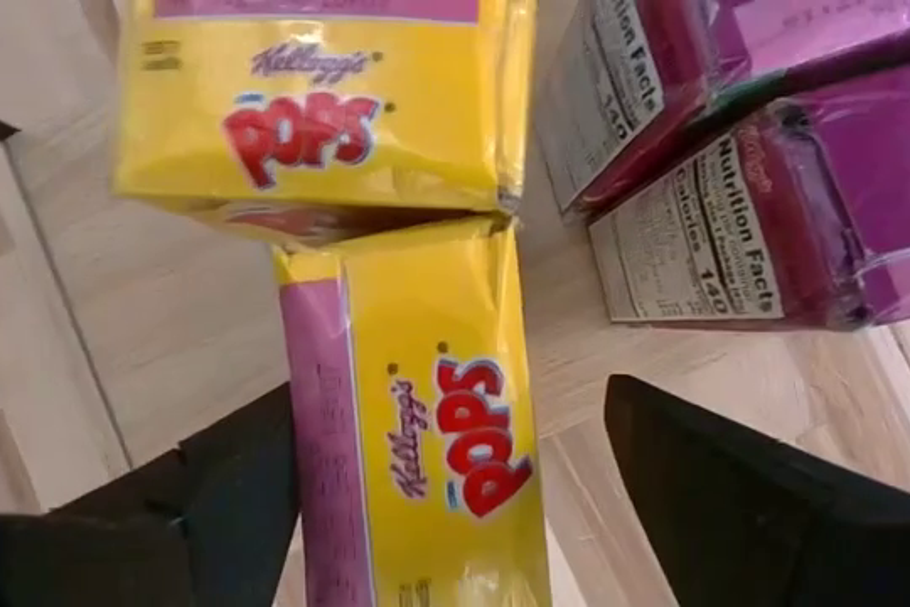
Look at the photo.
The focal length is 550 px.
Is the yellow box located at (324, 123) positioned less than 10 centimetres from the arm's fingertips? (yes/no)
Yes
Estimate the camera's range to the yellow-orange cereal box located at (417, 454). Use centimetres.
8.6 centimetres
Does the end effector need a leftward or rightward shift to align with the yellow-orange cereal box located at (417, 454)?
Left
